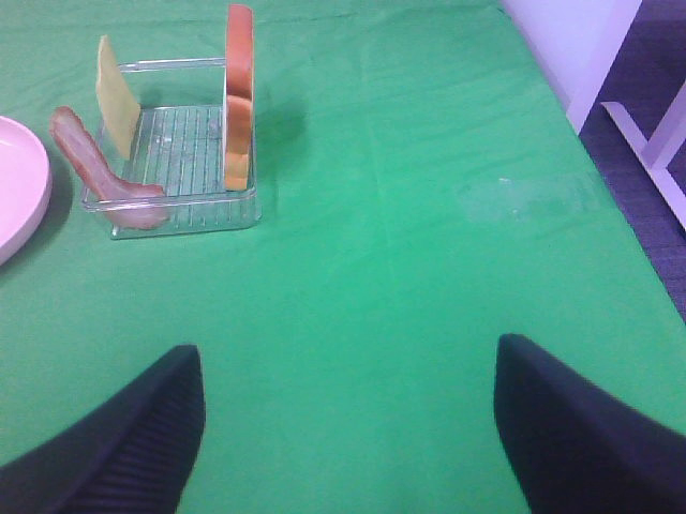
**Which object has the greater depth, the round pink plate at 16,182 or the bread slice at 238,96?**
the round pink plate

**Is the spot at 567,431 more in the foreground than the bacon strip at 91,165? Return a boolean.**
true

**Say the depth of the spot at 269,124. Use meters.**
0.532 m

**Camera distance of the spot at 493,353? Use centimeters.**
37.9 cm

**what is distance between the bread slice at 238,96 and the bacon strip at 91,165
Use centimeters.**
12.7 cm

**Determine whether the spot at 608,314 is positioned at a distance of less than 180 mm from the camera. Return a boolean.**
false

